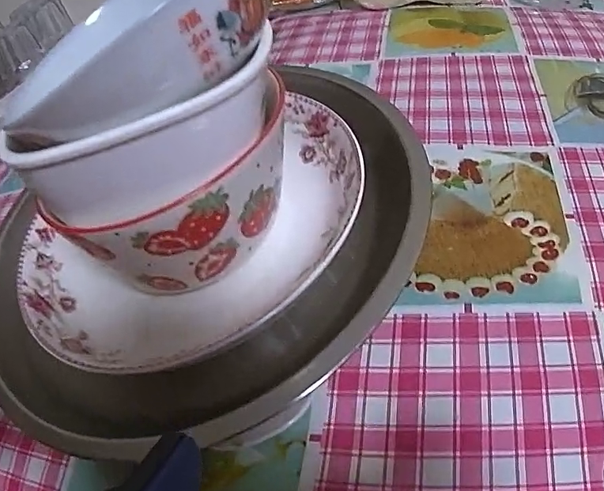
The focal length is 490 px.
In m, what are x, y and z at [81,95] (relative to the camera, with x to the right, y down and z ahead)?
(-0.064, -0.043, 0.123)

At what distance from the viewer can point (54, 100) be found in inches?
4.80

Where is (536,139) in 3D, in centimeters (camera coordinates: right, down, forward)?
(14.7, -7.1, 28.1)

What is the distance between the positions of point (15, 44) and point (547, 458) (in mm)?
765

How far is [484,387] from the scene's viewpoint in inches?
7.31

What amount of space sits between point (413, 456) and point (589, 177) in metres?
0.19

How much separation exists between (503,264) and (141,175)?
171 mm

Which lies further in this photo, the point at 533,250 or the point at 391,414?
the point at 533,250

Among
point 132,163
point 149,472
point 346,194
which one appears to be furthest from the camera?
point 346,194

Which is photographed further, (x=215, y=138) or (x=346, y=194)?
(x=346, y=194)

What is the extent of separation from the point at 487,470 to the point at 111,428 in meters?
0.14

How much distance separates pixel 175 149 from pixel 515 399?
0.525 feet

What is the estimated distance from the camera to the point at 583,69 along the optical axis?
0.33m

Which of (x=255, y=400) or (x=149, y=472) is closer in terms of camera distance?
(x=149, y=472)

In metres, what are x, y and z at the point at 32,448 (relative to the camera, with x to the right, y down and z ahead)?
(-0.148, 0.099, 0.212)

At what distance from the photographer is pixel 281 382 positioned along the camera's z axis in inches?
5.89

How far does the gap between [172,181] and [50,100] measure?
1.98 inches

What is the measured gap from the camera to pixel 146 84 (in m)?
0.13

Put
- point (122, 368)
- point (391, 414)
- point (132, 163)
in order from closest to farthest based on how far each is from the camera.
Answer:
point (132, 163), point (122, 368), point (391, 414)

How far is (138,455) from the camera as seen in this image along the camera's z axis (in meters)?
0.14

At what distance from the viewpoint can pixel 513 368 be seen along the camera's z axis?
0.19 meters

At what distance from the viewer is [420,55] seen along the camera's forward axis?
377 millimetres

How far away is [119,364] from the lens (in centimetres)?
17.2
